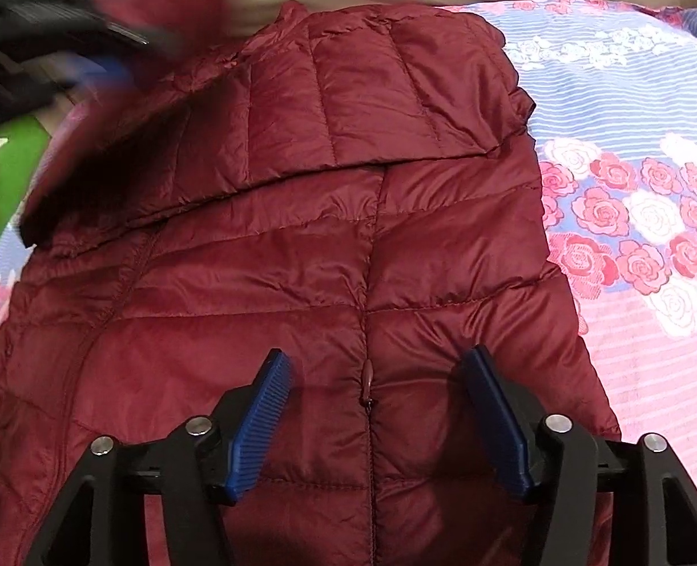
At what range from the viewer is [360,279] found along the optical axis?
0.14 metres

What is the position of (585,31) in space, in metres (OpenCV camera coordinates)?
(0.213, -0.232, 0.206)

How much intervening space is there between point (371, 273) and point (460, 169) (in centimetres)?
6.6

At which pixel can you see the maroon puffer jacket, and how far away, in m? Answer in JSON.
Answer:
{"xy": [274, 238], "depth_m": 0.173}

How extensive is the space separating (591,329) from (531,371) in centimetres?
4.0

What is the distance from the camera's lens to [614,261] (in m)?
0.12

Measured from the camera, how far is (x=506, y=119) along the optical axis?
0.16 metres

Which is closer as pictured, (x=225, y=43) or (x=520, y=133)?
(x=520, y=133)

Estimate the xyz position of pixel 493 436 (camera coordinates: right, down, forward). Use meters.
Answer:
(0.037, 0.041, 0.081)

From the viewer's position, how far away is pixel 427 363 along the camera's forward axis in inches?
4.64

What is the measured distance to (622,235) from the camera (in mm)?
128

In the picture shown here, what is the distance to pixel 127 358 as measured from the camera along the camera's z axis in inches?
6.05

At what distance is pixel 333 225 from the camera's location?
165mm

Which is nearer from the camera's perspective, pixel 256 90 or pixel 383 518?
pixel 383 518

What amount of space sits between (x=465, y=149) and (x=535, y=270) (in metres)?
0.07

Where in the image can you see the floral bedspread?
[691,124]

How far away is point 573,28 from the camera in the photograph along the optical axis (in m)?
0.21

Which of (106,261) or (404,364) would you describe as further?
(106,261)

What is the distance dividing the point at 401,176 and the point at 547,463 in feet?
0.46
